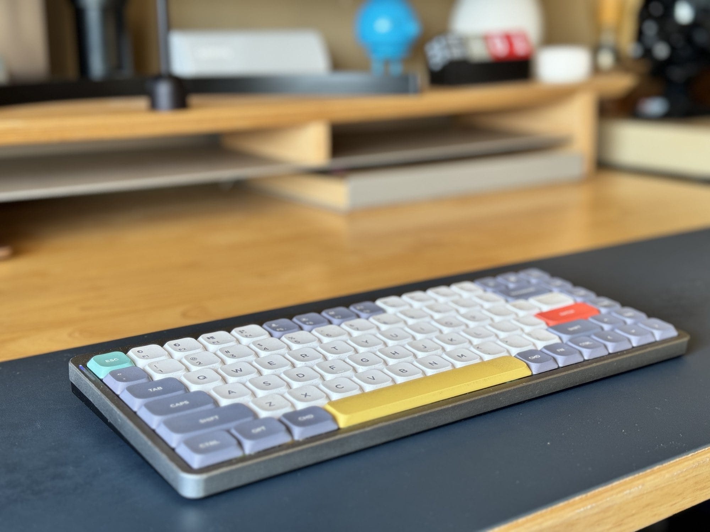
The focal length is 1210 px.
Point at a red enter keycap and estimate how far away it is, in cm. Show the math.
Location: (568, 313)
Edge pixels: (536, 317), (597, 310)
Size in the image = √((597 − 536)² + (317 − 310)²) = 61 px
True size ≈ 3.3 cm
Depth = focal length × true size ÷ size in the image = 1210 × 3.3 ÷ 61 = 65.5 cm
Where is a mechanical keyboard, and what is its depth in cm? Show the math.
Location: (354, 370)
Edge pixels: (98, 413), (682, 332)
Size in the image = √((682 − 98)² + (413 − 332)²) = 590 px
True size ≈ 27.5 cm
Depth = focal length × true size ÷ size in the image = 1210 × 27.5 ÷ 590 = 56.4 cm
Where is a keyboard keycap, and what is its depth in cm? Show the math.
Location: (425, 391)
Edge pixels: (331, 414), (525, 365)
Size in the image = √((525 − 331)² + (414 − 365)²) = 200 px
True size ≈ 9.0 cm
Depth = focal length × true size ÷ size in the image = 1210 × 9.0 ÷ 200 = 54.5 cm
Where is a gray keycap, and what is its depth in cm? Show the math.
Location: (202, 422)
Edge pixels: (157, 434), (250, 410)
Size in the image = √((250 − 157)² + (434 − 410)²) = 96 px
True size ≈ 4.0 cm
Depth = focal length × true size ÷ size in the image = 1210 × 4.0 ÷ 96 = 50.4 cm
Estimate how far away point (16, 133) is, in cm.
78.4
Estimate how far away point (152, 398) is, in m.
0.525
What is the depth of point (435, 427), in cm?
53.9
